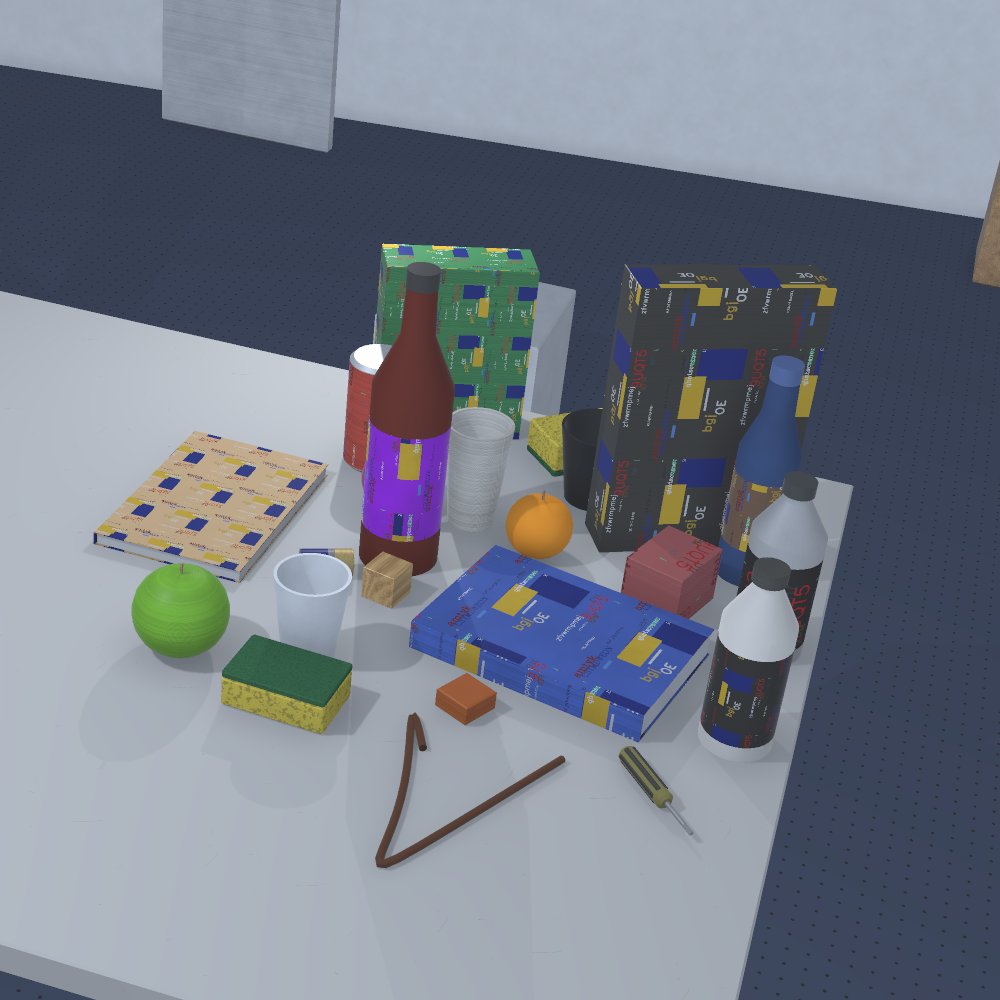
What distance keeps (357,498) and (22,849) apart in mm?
582

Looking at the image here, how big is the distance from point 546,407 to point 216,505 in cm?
179.1

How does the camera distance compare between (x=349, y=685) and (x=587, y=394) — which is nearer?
(x=349, y=685)

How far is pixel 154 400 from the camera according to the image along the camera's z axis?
1929 mm

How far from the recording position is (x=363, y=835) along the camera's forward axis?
1.377 m

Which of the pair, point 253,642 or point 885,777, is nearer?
point 253,642

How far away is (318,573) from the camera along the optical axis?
5.109ft

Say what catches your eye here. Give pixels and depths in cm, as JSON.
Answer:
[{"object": "block", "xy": [386, 580], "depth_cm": 162.8}]

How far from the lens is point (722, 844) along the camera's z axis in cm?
141.2

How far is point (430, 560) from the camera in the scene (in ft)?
5.566

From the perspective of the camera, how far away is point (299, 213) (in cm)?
454.1

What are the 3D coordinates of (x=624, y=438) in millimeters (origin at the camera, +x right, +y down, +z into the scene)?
(118, -59, 1695)

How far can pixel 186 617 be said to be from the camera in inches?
58.99

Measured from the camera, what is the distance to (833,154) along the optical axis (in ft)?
16.424

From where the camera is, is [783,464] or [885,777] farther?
[885,777]

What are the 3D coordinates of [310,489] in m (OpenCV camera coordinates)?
(-0.191, -0.011, 1.793)

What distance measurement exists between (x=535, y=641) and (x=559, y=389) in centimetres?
203.9

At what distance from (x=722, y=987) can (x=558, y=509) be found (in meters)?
0.561
